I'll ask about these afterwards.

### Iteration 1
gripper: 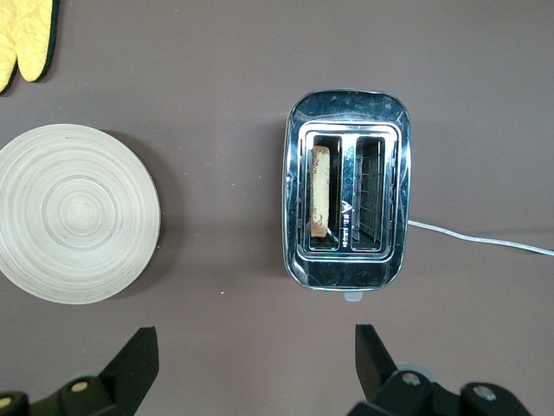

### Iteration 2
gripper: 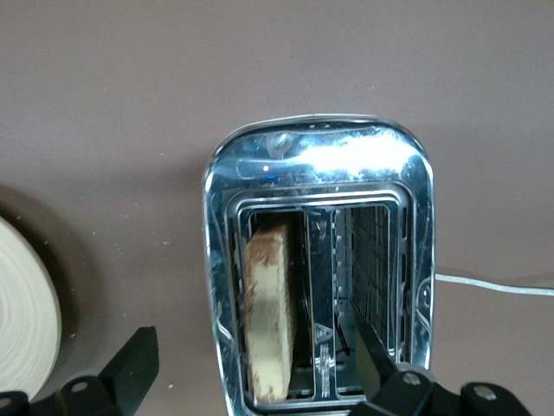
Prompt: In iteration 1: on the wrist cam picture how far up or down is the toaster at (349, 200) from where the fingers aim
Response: up by 4.2 centimetres

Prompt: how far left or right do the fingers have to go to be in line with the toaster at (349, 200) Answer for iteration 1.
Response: right by 9.9 centimetres

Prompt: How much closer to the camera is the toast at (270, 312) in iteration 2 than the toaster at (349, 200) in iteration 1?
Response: 22.6 centimetres

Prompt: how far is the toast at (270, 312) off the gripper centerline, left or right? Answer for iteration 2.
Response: right by 0.6 centimetres

